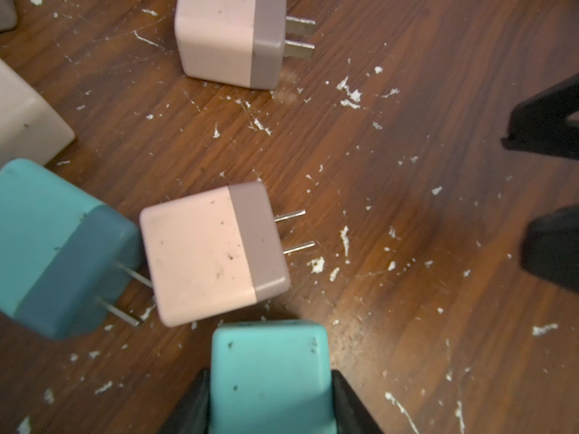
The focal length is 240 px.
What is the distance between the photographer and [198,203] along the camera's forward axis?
0.081 metres

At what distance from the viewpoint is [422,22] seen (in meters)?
0.170

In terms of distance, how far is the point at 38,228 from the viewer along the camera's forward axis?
0.067 metres

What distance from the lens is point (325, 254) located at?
4.58 inches

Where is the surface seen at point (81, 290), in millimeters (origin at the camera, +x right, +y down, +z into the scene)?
(-64, 21, 67)

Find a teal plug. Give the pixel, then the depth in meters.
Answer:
[269,379], 0.069 meters

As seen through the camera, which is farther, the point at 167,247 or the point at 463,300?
the point at 463,300

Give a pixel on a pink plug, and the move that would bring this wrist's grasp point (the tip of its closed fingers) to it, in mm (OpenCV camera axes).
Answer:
[213, 251], offset (-17, -46, -12)

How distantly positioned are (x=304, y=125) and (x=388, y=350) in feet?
0.361

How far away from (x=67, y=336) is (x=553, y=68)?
12.10 inches

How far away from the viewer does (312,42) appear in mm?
144

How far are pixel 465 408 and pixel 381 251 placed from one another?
79 millimetres

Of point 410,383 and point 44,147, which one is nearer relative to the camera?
point 44,147

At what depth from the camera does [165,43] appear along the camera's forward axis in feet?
0.397

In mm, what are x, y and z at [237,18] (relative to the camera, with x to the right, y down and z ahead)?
(-21, -74, 102)

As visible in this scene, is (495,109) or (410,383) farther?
(495,109)

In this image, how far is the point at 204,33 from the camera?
0.100m

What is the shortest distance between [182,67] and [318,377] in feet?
0.454

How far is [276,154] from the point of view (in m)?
0.122
